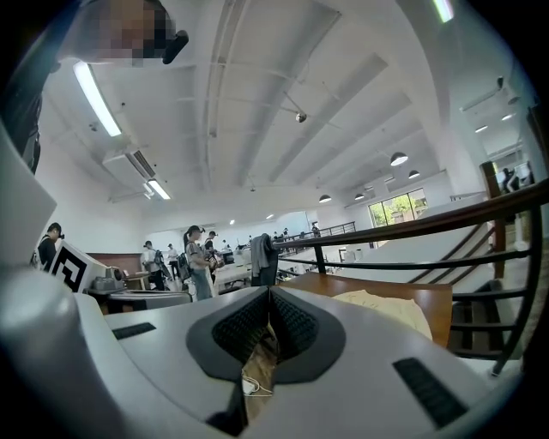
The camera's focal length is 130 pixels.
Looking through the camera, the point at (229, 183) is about 4483mm away.
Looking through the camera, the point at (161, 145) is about 1984mm away.
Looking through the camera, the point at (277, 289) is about 98mm away.
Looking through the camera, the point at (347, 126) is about 2603mm away.
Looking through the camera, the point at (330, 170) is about 4571mm away.
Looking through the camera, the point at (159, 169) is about 2600mm away.
